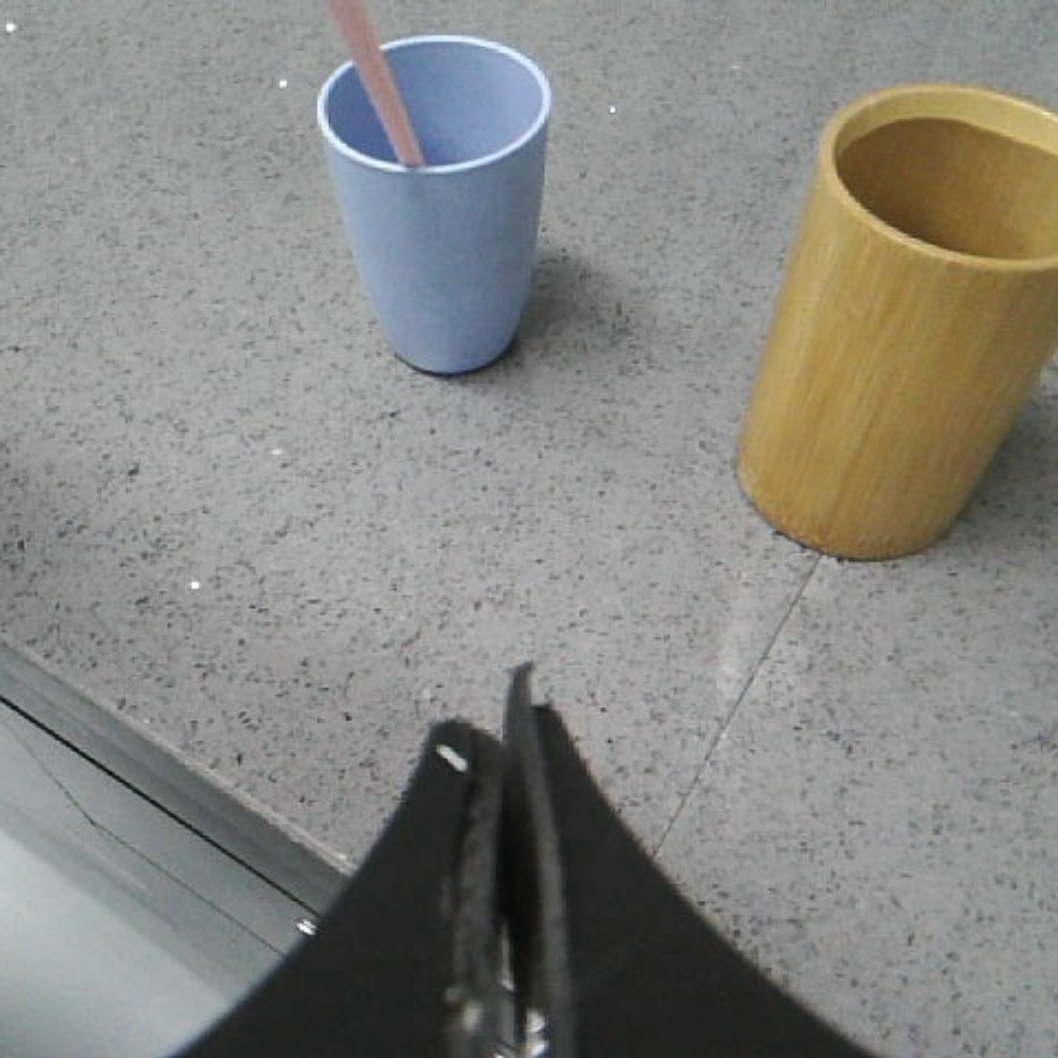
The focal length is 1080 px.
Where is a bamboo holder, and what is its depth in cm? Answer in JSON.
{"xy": [966, 214], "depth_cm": 34.2}
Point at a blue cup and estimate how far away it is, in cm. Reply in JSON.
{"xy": [444, 232], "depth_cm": 36.2}
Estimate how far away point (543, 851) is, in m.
0.09
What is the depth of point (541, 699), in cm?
34.7
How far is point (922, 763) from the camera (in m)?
0.33
